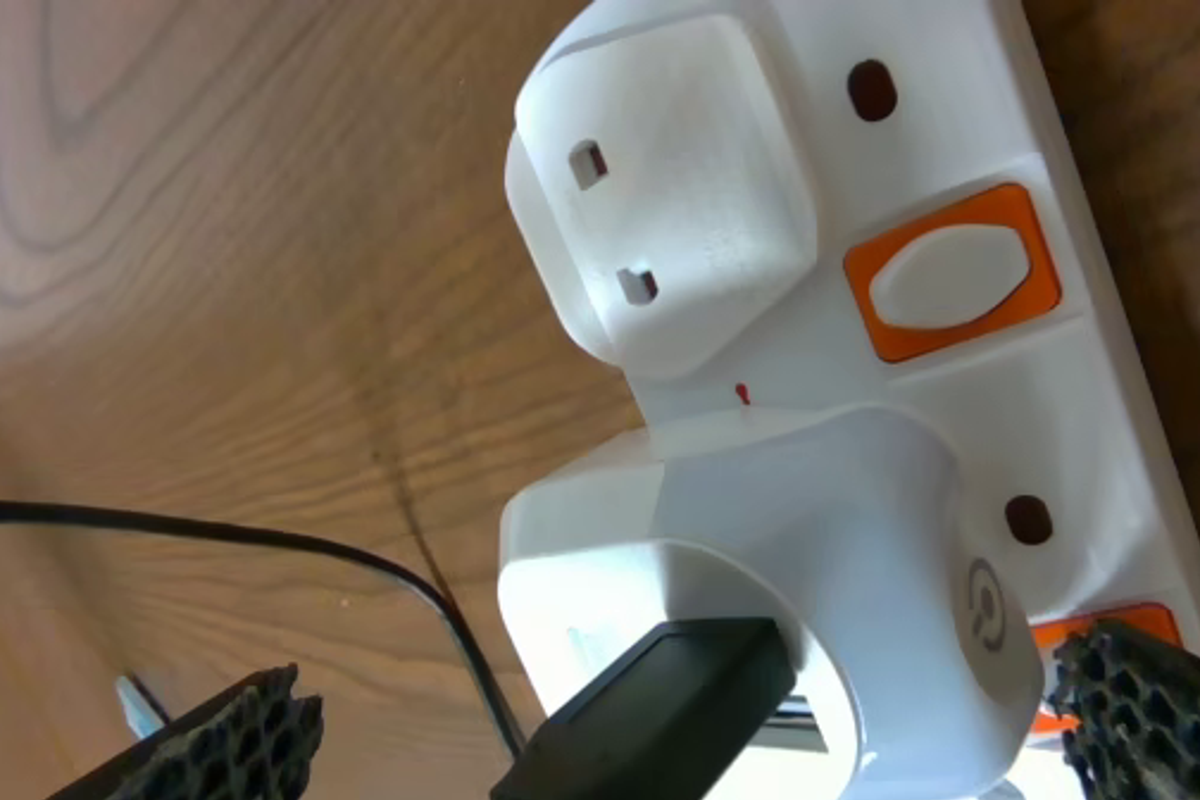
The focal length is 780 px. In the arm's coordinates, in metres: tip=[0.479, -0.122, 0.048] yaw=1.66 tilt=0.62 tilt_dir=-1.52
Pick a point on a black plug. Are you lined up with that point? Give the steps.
Black plug: at (641, 703)
Going straight down, the gripper lands at: (848, 515)
Error right in the picture ≈ 0.011 m, after correcting for the viewing angle (in raw pixels, the point is left of the landing spot)
Error up in the picture ≈ 0.019 m, after correcting for the viewing angle (in raw pixels, the point is below the landing spot)
Picture right, in the arm's axes = (cos(yaw), sin(yaw)) = (cos(1.66), sin(1.66)) = (-0.089, 0.996)
Picture up, in the arm's axes = (-sin(yaw), cos(yaw)) = (-0.996, -0.089)
Move = error right * picture right + error up * picture up = 0.011 * (-0.089, 0.996) + 0.019 * (-0.996, -0.089) = (-0.020, 0.009) m
New position = tip + move = (0.479, -0.122) + (-0.020, 0.009) = (0.459, -0.113) m
Length of the move = sqrt((-0.020)^2 + 0.009^2) = 0.022 m
Lined up (within 0.02 m)? 0.022 >= 0.02, so no
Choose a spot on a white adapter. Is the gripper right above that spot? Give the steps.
White adapter: at (855, 572)
Going straight down, the gripper lands at: (848, 515)
Error right in the picture ≈ 0.023 m
Error up in the picture ≈ 0.027 m, after correcting for the viewing angle (in raw pixels, the point is below the landing spot)
Picture right, in the arm's axes = (cos(yaw), sin(yaw)) = (cos(1.66), sin(1.66)) = (-0.089, 0.996)
Picture up, in the arm's axes = (-sin(yaw), cos(yaw)) = (-0.996, -0.089)
Move = error right * picture right + error up * picture up = 0.023 * (-0.089, 0.996) + 0.027 * (-0.996, -0.089) = (-0.029, 0.021) m
New position = tip + move = (0.479, -0.122) + (-0.029, 0.021) = (0.450, -0.101) m
Length of the move = sqrt((-0.029)^2 + 0.021^2) = 0.036 m
Lined up (within 0.02 m)? 0.036 >= 0.02, so no
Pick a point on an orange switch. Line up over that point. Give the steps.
Orange switch: at (951, 267)
Going straight down, the gripper lands at: (848, 515)
Error right in the picture ≈ 0.019 m
Error up in the picture ≈ 0.052 m
Picture right, in the arm's axes = (cos(yaw), sin(yaw)) = (cos(1.66), sin(1.66)) = (-0.089, 0.996)
Picture up, in the arm's axes = (-sin(yaw), cos(yaw)) = (-0.996, -0.089)
Move = error right * picture right + error up * picture up = 0.019 * (-0.089, 0.996) + 0.052 * (-0.996, -0.089) = (-0.053, 0.014) m
New position = tip + move = (0.479, -0.122) + (-0.053, 0.014) = (0.426, -0.108) m
Length of the move = sqrt((-0.053)^2 + 0.014^2) = 0.055 m
Lined up already (within 0.02 m)? 0.055 >= 0.02, so no
